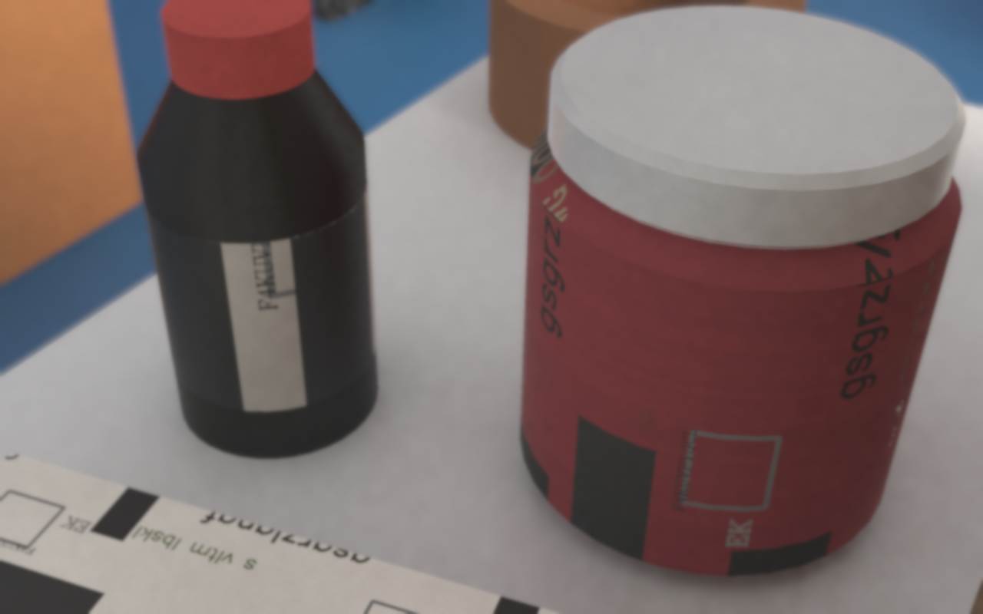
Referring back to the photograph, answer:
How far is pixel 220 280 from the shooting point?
255 millimetres

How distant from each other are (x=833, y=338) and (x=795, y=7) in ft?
0.69

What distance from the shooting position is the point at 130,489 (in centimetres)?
24.5

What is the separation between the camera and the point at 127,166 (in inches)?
60.78

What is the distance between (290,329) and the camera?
26.4 cm

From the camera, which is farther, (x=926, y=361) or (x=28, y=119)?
(x=28, y=119)

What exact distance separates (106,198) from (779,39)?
139.7cm

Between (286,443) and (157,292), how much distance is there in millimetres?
82

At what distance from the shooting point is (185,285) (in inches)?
10.25

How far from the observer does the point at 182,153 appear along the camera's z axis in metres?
0.24

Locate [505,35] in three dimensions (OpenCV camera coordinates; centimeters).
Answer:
(0.5, -9.1, 40.1)

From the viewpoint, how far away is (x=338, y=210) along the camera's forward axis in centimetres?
25.7

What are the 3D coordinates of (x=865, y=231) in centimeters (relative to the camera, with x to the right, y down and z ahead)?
(6.4, -1.3, 20.7)

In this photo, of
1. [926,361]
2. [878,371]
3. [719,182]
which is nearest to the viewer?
[719,182]

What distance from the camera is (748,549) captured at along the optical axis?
24.5 cm

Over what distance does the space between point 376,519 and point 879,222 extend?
127mm

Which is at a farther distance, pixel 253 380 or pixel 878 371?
pixel 253 380

